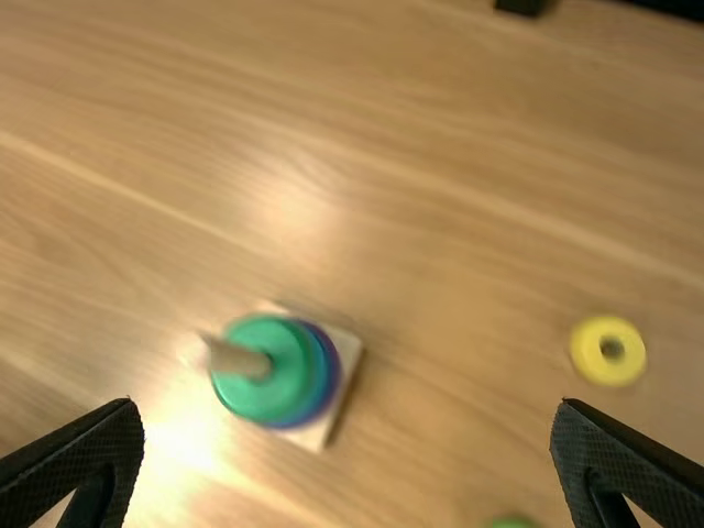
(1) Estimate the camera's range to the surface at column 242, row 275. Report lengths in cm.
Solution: 35.0
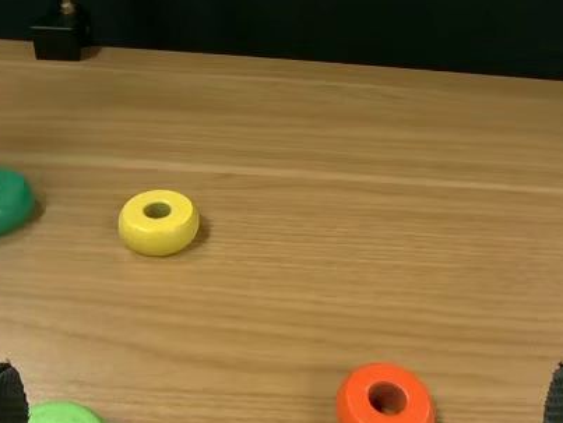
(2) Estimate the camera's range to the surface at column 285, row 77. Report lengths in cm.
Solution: 55.9
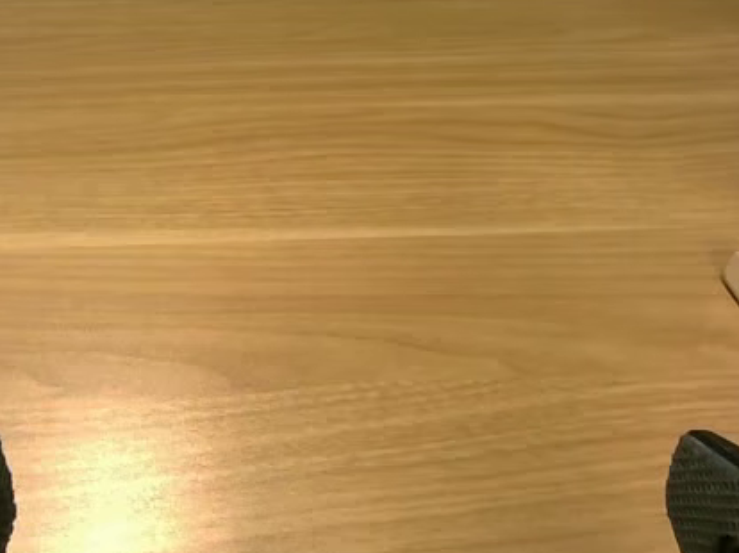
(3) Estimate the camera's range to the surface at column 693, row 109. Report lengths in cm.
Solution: 40.8
